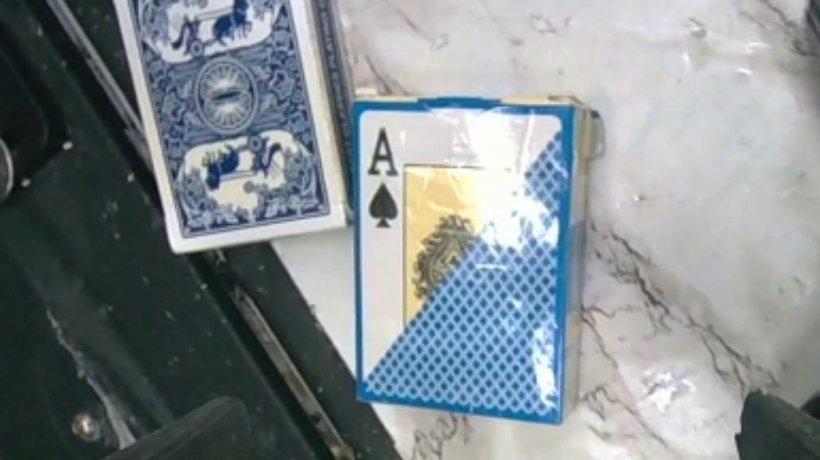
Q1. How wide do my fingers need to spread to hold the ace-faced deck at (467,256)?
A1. 6.6 centimetres

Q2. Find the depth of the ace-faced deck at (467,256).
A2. 23.6 centimetres

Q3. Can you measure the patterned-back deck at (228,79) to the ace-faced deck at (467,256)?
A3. 9.1 centimetres

